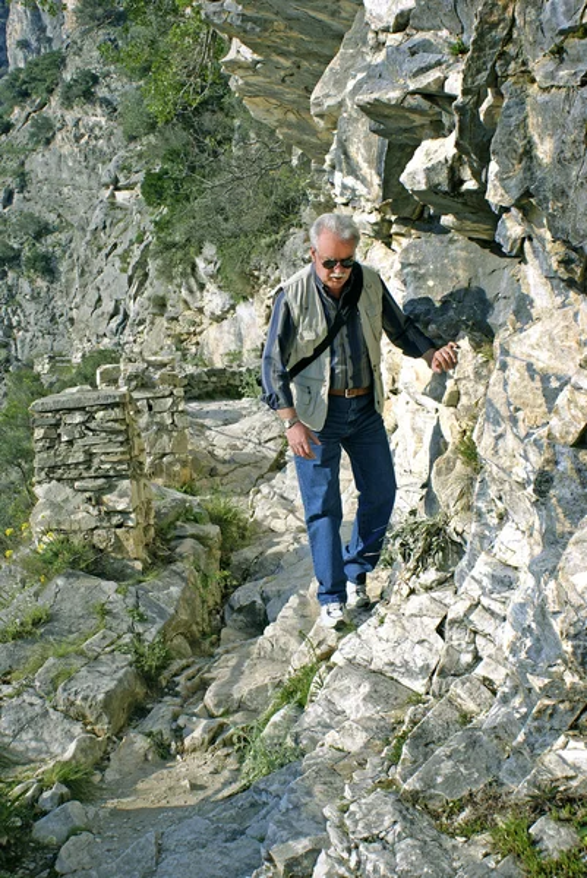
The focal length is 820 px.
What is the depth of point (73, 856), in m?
3.812
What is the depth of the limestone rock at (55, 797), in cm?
431.2
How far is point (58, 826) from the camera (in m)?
4.059
